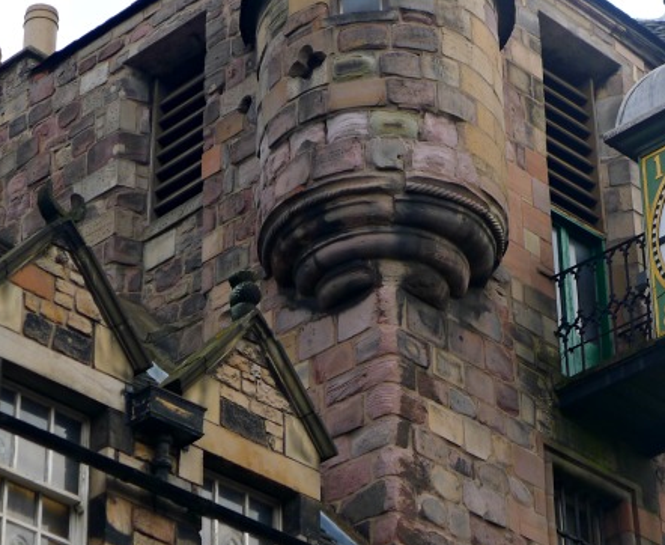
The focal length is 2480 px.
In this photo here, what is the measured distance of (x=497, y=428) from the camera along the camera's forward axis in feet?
61.1

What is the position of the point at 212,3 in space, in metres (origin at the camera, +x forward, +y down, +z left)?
(22.18, -2.40, 1.07)

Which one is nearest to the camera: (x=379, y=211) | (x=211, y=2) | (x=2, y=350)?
(x=2, y=350)

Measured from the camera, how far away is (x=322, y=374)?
18498 mm

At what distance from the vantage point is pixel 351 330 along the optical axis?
1850cm

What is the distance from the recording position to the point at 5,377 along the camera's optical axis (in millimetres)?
14854

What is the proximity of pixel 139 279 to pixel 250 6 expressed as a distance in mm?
2523

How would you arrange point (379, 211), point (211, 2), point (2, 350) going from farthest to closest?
1. point (211, 2)
2. point (379, 211)
3. point (2, 350)

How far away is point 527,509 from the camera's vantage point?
1849 cm

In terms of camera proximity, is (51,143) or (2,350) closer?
(2,350)

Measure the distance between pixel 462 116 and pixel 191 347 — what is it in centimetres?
294

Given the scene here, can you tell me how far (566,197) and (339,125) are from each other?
3099 millimetres

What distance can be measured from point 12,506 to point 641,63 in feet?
33.8

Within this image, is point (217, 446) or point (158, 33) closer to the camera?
point (217, 446)

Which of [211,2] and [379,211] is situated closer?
[379,211]

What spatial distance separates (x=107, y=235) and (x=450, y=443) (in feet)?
15.2

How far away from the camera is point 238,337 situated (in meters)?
16.5

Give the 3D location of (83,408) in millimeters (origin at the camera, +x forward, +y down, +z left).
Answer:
(15261, 838, 1531)

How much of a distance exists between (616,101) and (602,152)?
55 cm

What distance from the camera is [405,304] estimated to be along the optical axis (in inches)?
728

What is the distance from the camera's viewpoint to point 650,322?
19.5 meters

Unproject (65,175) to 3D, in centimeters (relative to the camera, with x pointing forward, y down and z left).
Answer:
(2254, -88, 242)

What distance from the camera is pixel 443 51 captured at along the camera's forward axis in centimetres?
1950
